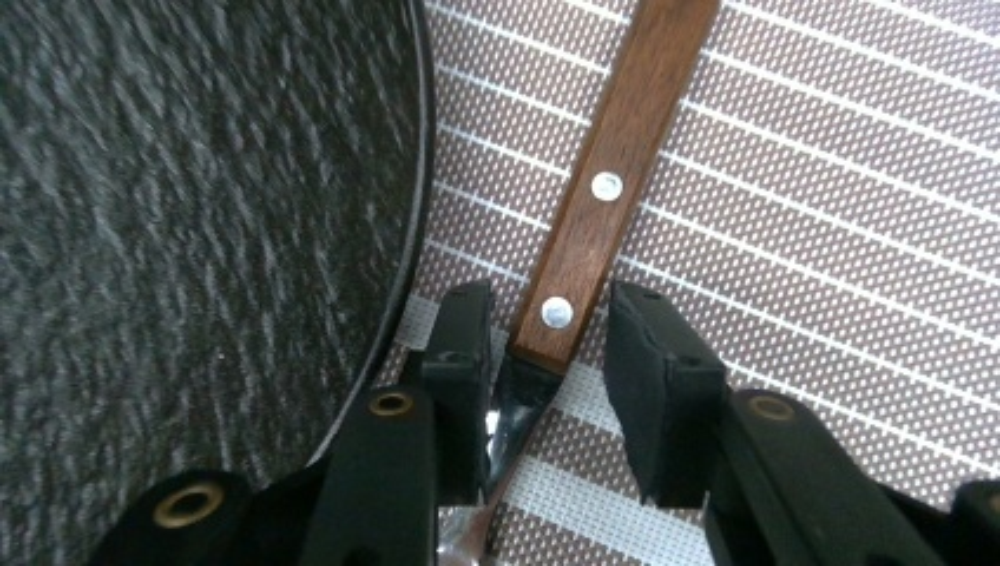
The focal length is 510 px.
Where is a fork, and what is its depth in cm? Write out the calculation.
Location: (597, 201)
Edges: (538, 265), (601, 291)
Size in pixels = √((601 − 538)² + (291 − 265)²) = 68 px
Real size ≈ 1.2 cm
Depth = focal length × real size / size in pixels = 510 × 1.2 / 68 = 9.0 cm
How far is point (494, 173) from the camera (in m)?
0.118
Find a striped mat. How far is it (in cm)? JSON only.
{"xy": [826, 178], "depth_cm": 11.6}
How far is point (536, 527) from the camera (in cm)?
11.3
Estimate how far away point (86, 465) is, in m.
0.105
